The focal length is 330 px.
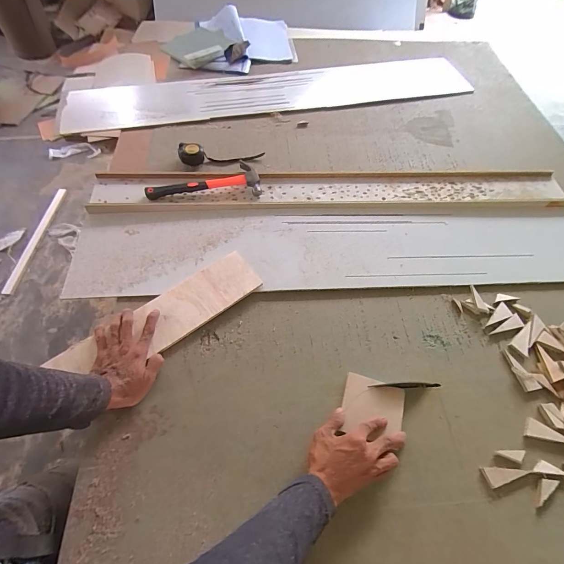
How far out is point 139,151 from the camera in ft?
2.813

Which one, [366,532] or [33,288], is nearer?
[366,532]

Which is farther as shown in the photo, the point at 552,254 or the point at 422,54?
the point at 422,54

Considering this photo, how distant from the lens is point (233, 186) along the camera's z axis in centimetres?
78.0

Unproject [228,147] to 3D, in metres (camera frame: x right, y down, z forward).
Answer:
(-0.147, -0.368, 0.891)

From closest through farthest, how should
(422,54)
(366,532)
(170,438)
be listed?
(366,532) → (170,438) → (422,54)

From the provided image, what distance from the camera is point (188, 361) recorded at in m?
0.585

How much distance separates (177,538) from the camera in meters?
0.452

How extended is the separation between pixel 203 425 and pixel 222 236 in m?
0.386

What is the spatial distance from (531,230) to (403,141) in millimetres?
401

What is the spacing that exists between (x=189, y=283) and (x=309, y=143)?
53.7 centimetres

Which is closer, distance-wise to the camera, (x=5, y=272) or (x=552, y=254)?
(x=552, y=254)

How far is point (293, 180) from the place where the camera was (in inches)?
31.75

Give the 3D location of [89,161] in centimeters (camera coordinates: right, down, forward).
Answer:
(-113.5, -71.1, 192.5)

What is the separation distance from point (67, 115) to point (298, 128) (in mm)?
642

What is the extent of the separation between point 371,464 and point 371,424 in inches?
2.51

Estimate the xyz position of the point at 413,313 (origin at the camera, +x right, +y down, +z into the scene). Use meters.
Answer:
(0.265, 0.064, 0.655)

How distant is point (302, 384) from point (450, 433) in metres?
0.257

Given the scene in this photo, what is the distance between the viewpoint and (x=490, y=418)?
21.70 inches

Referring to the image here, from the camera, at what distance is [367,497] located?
49.1 centimetres

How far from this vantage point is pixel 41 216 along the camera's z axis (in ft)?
5.591

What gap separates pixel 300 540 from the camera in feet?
1.208

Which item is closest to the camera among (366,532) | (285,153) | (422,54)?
(366,532)
